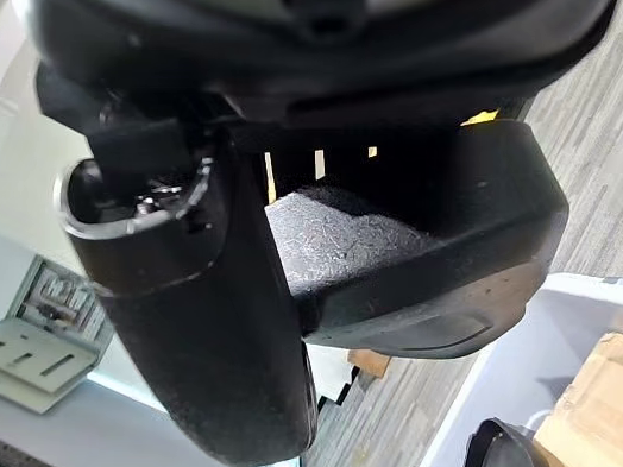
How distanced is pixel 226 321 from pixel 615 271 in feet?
3.01

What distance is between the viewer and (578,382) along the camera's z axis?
1.355ft

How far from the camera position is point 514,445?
1.309ft

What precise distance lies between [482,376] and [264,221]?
471 millimetres

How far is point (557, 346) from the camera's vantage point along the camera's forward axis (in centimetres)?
43.6

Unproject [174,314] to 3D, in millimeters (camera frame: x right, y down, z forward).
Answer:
(-25, 15, 65)

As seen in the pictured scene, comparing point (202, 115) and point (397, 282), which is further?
point (397, 282)

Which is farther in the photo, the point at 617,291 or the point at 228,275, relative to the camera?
the point at 617,291

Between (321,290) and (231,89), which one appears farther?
(321,290)

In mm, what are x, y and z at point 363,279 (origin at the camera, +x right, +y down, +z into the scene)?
(12, 11, 86)

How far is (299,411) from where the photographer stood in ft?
0.28

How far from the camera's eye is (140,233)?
0.188 feet

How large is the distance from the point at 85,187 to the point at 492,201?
8.6 cm

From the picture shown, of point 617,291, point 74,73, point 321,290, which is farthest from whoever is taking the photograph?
point 617,291

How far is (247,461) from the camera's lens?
90 millimetres

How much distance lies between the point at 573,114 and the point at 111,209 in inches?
51.30

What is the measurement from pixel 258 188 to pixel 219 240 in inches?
0.80

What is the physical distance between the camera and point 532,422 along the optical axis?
17.42 inches

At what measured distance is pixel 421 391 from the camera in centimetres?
121.5

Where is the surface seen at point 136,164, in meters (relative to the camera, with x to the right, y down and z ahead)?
(-0.029, -0.012, 0.060)

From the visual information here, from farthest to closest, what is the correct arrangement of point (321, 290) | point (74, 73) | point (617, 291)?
point (617, 291) → point (321, 290) → point (74, 73)

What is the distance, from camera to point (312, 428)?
0.306 feet
